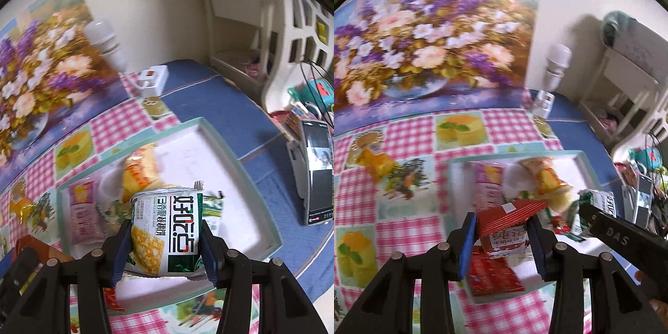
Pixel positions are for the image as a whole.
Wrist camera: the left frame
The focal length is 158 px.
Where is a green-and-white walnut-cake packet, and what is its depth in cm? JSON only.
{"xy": [168, 231], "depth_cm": 10.3}
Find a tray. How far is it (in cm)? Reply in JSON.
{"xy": [211, 164], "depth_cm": 23.6}
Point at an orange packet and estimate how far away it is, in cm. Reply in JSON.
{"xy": [138, 175], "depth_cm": 18.8}
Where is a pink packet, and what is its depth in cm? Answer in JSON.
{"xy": [83, 213], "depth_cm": 20.2}
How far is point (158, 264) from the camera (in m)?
0.094
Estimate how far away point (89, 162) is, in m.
0.290
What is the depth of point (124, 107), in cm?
33.8
